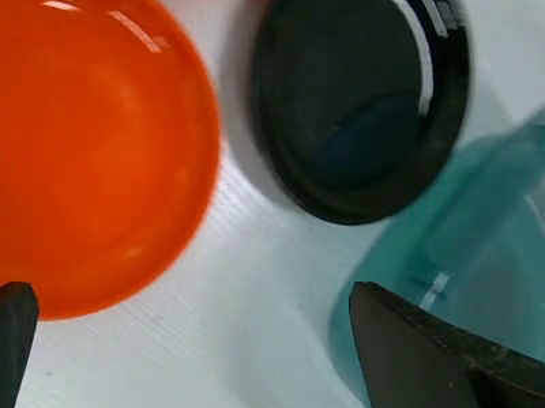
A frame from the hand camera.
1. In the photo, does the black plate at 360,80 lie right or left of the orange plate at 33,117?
right
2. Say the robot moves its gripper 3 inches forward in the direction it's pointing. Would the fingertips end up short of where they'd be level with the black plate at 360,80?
Yes.
